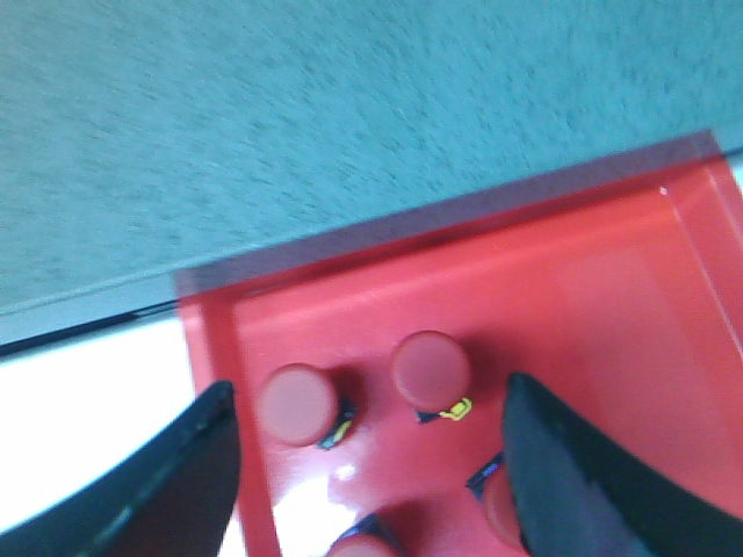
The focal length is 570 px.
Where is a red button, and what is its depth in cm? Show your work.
Position in the image: (432, 371)
Endpoints: (418, 332), (444, 410)
Apparent size = sqrt((444 - 418)^2 + (410 - 332)^2) = 82 px
Real size ≈ 3.8 cm
Depth = focal length * real size / apparent size = 570 * 3.8 / 82 = 26.4 cm
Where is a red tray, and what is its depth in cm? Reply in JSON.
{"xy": [599, 290], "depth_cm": 34.7}
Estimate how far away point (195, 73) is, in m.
0.300
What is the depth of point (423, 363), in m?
0.270
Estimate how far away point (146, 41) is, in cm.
30.7
